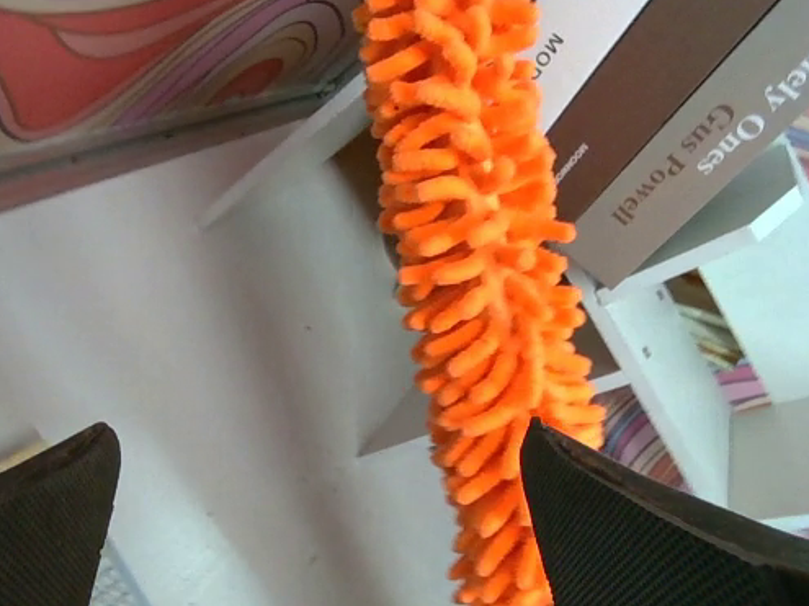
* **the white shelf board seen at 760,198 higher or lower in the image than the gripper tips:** Higher
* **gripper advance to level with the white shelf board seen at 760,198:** 20.8 centimeters
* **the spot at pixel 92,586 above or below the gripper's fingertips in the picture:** Below
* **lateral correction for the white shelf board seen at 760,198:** Right
